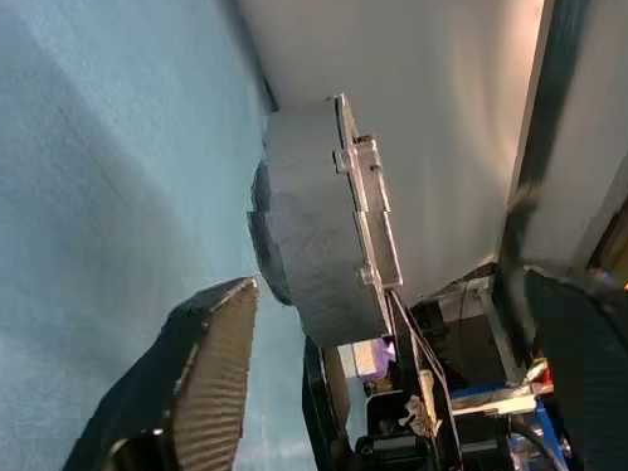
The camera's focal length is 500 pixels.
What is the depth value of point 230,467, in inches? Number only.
3.4
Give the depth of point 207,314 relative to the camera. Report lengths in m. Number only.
0.084
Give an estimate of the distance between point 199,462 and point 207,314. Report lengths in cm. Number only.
2.3
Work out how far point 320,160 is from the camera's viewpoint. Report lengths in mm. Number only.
125
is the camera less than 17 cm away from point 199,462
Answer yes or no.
Yes
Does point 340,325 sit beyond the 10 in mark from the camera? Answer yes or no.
No
